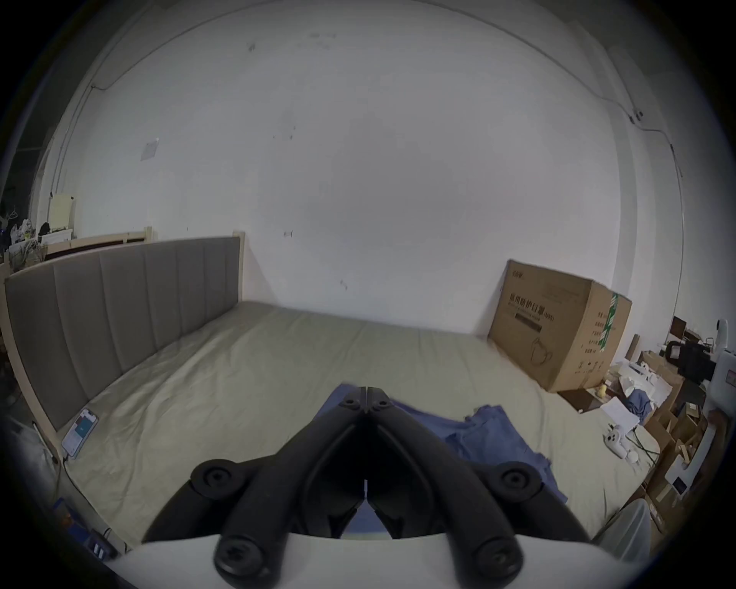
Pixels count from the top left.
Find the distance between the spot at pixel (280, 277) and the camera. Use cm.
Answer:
112 cm
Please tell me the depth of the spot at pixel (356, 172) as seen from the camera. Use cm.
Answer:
100 cm
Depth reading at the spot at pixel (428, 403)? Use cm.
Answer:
57 cm
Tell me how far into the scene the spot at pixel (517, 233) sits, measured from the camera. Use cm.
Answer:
109 cm
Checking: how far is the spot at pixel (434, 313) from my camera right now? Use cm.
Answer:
120 cm
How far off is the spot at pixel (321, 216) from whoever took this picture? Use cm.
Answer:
105 cm
